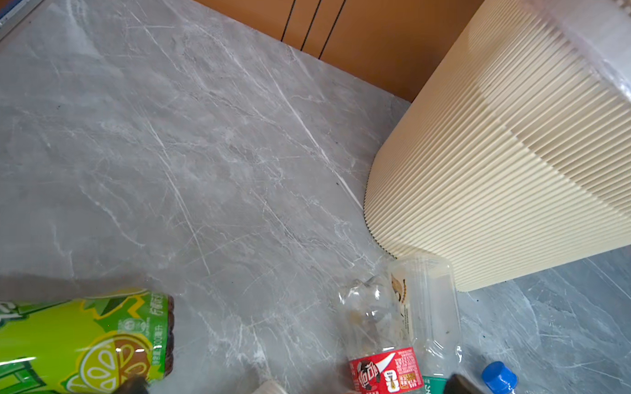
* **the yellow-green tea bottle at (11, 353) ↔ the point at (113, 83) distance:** 11.6in.
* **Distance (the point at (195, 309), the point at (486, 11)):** 14.6in.
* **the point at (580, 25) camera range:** 8.0in.
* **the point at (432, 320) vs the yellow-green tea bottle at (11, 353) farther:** The point at (432, 320).
